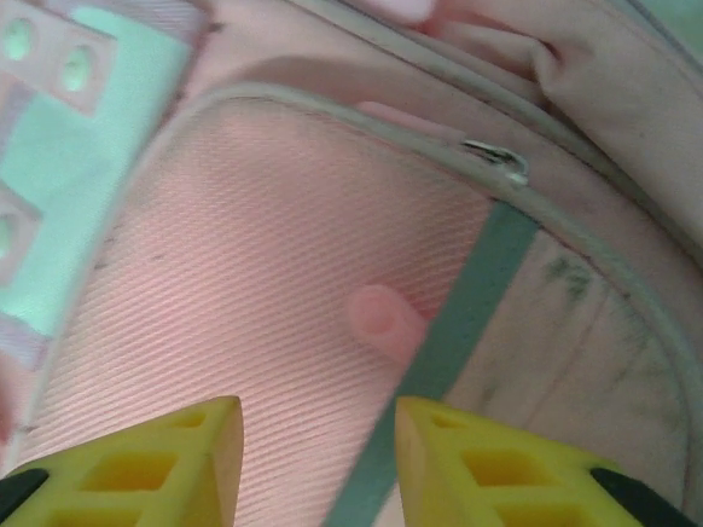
The silver strip at pixel 468,323 within 21 mm of the fingers' ends?
1) No
2) Yes
=> 1
